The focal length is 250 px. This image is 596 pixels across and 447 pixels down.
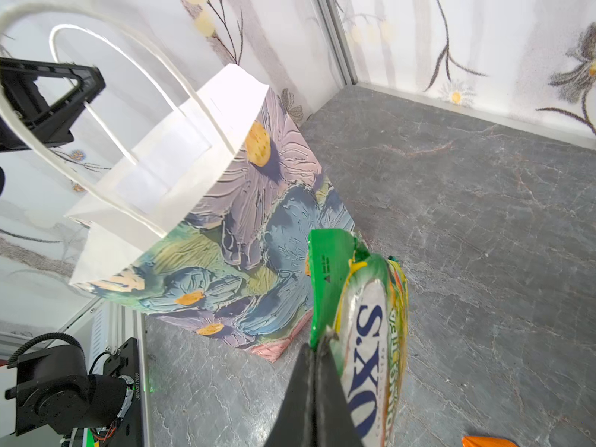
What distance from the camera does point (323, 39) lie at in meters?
0.621

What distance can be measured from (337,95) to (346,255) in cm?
64.7

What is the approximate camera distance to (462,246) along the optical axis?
0.321 metres

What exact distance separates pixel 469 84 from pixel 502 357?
418 millimetres

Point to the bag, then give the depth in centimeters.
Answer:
[241, 216], 18.2 centimeters

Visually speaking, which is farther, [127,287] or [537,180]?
[537,180]

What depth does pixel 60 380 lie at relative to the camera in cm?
35.6

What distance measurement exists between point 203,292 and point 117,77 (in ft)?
1.649

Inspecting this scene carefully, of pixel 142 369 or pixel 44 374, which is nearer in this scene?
pixel 44 374

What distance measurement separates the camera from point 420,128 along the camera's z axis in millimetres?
461

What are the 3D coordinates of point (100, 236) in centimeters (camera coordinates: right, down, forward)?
(-15.1, 0.9, 20.5)

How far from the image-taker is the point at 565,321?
23.8 cm

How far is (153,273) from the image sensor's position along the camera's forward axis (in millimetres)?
166

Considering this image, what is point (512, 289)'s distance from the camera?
0.272m

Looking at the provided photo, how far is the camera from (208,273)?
189 mm

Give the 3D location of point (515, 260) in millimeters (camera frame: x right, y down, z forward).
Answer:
(257, 41, 284)

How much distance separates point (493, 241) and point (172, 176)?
392 millimetres

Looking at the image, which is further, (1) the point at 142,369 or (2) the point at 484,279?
(1) the point at 142,369
